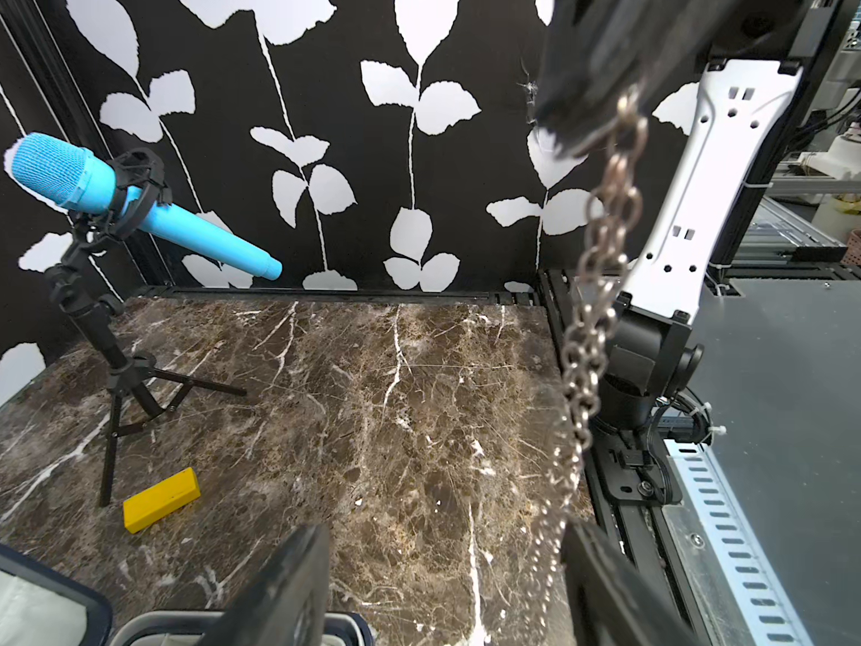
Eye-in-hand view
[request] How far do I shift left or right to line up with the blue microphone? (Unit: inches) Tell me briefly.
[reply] About 11.5 inches left.
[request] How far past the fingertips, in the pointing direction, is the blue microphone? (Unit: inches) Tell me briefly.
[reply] About 9.4 inches.
